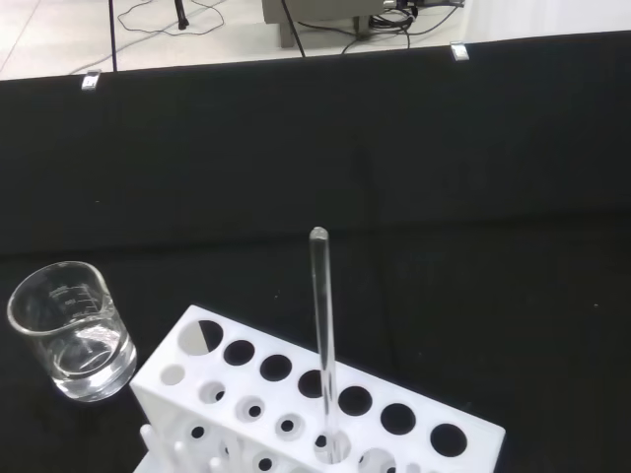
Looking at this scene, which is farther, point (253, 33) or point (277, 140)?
point (253, 33)

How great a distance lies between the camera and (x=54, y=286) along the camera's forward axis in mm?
468

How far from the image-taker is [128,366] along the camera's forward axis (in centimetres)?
49.0

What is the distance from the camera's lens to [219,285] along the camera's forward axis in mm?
561

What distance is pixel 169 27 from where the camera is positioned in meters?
2.490

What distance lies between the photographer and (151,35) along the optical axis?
2445 millimetres

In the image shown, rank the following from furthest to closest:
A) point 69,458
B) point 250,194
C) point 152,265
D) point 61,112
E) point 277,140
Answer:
point 61,112 → point 277,140 → point 250,194 → point 152,265 → point 69,458

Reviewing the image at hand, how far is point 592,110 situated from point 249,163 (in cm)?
41.0

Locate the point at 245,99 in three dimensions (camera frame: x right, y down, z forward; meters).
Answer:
(-0.093, -0.178, 0.774)

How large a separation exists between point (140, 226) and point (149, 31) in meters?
2.091

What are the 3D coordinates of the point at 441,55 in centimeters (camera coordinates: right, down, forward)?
(16.7, -24.8, 82.5)

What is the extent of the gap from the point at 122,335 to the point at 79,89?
0.460m

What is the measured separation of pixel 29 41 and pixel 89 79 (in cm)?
194.5

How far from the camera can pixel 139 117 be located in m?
0.755

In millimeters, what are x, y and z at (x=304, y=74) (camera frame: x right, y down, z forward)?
(-19, -219, 808)

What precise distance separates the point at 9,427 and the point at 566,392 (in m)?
0.432

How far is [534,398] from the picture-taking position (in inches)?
18.42

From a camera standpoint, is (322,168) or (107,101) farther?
(107,101)

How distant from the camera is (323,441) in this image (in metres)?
0.366

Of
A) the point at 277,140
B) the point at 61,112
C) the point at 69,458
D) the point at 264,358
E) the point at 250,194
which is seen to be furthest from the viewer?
the point at 61,112

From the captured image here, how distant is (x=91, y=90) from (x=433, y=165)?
0.463 metres

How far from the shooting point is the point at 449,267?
1.847 feet
